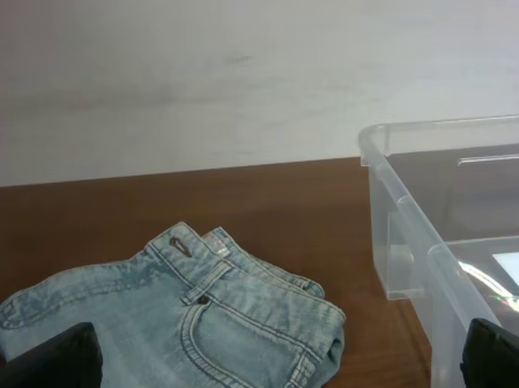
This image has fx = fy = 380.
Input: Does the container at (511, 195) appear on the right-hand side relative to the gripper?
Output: Yes.
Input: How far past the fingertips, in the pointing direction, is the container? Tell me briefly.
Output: Close to 27.4 centimeters.
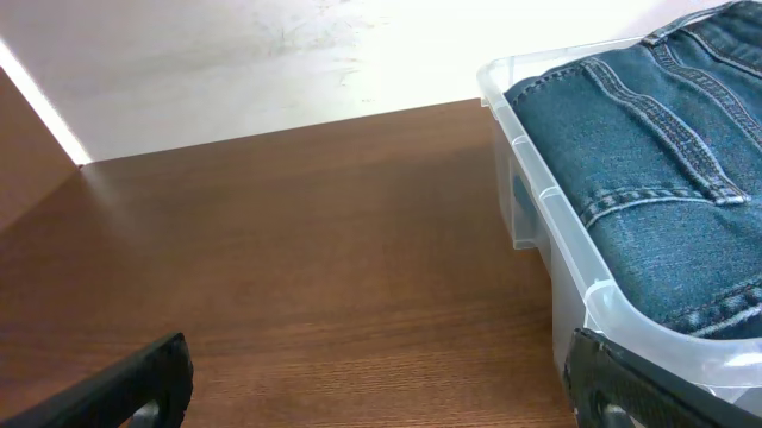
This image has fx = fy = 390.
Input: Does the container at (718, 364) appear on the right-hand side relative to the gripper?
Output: Yes.
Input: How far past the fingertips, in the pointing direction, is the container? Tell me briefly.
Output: Close to 0.7 centimeters.
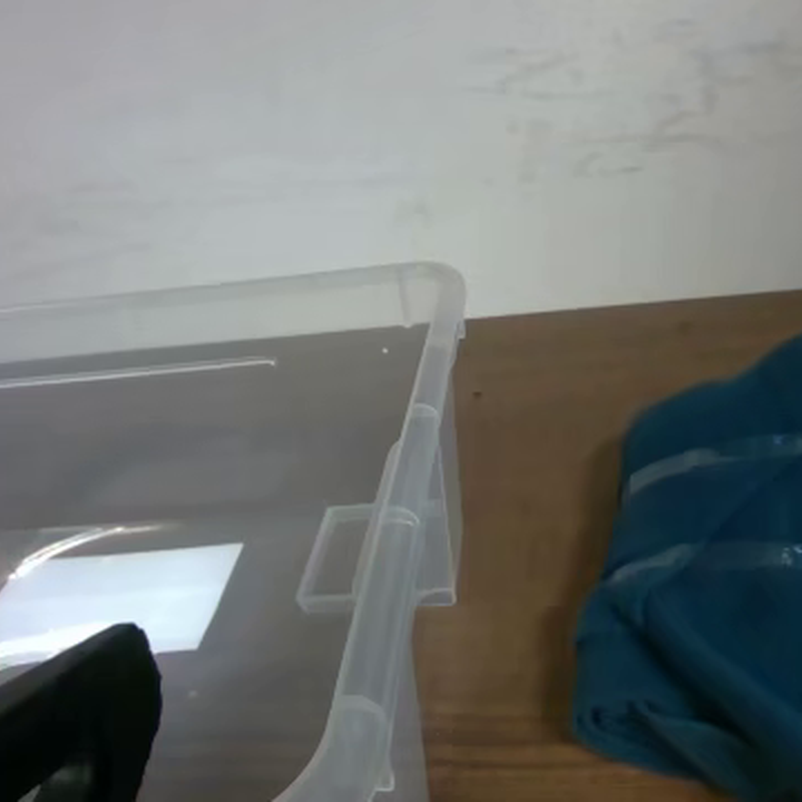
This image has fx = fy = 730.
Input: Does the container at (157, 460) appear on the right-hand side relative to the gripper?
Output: No.
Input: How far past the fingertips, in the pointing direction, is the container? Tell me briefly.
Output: Close to 26.8 centimeters.
